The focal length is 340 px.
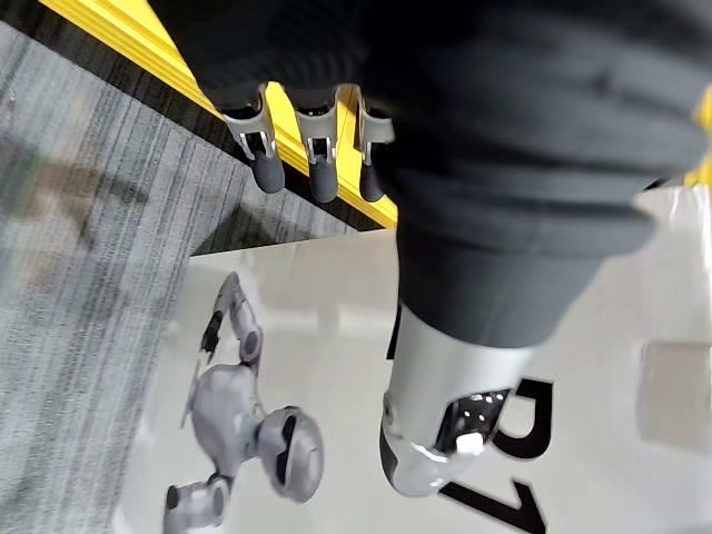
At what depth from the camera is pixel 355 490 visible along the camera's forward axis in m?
0.22

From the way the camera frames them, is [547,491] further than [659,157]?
Yes

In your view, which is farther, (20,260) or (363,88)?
(20,260)

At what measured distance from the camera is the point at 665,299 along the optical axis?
0.491 ft

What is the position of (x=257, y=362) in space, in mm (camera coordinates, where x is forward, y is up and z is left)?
(327, -84, 104)

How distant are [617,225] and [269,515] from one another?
0.991 ft

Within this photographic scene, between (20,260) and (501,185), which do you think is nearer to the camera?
(501,185)

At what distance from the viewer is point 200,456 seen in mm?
345

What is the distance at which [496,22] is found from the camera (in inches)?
1.66

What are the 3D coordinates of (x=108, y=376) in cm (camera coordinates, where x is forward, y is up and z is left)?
(45.6, -13.6, 34.6)

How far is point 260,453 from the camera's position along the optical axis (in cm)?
28.5

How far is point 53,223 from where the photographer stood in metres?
0.42

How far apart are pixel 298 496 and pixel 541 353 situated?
7.80 inches

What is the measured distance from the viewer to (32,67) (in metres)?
0.40

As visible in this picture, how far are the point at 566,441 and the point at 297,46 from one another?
186 mm

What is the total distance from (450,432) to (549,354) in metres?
0.12

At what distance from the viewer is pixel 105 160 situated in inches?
17.90

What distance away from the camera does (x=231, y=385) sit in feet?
1.12

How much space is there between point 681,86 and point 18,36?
636 millimetres

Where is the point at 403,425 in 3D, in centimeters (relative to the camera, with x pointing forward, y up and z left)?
(8.2, -3.7, -0.9)

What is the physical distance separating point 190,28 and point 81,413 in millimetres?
551

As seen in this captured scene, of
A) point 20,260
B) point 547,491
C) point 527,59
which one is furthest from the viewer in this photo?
point 20,260

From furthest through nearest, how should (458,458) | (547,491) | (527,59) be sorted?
1. (547,491)
2. (458,458)
3. (527,59)
